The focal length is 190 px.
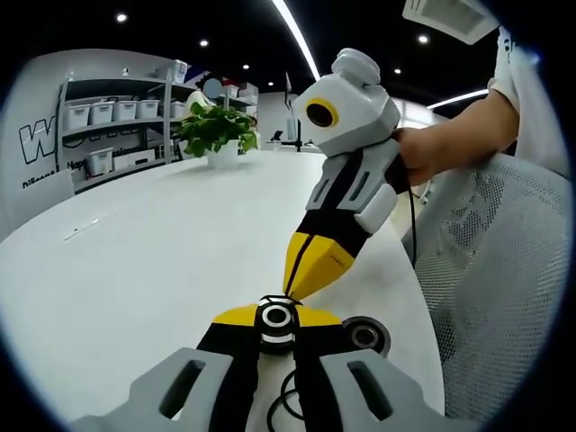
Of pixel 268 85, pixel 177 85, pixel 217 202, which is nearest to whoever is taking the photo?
pixel 217 202

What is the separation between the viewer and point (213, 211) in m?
0.339

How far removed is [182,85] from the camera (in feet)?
6.179

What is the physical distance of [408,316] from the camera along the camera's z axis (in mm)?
129

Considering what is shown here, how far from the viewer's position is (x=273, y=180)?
0.583 m

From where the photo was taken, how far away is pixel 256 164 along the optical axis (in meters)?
0.903

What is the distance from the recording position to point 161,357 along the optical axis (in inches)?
3.38

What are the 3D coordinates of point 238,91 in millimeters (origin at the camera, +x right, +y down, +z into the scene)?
(-1007, -2844, 3466)

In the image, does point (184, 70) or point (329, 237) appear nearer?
point (329, 237)

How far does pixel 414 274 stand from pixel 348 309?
10.7 centimetres

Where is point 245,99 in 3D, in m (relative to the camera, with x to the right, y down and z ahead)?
(-0.863, -2.652, 3.565)

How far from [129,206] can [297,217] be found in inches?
15.82

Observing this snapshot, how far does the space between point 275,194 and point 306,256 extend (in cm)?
33.0

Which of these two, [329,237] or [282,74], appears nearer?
[329,237]

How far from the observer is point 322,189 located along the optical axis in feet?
0.532

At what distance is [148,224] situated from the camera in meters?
0.272

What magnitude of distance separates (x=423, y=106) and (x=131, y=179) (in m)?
6.874

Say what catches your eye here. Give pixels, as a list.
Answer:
- mesh chair [504,271]
